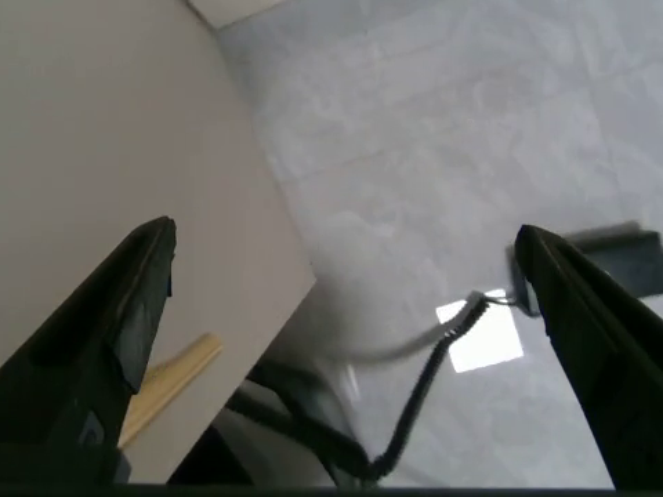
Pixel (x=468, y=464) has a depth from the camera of 84 centimetres.
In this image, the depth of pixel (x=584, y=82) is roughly 73 centimetres.
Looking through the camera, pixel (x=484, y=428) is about 82 centimetres away.
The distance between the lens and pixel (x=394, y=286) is 79 centimetres.
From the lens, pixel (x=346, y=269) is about 79 centimetres away.
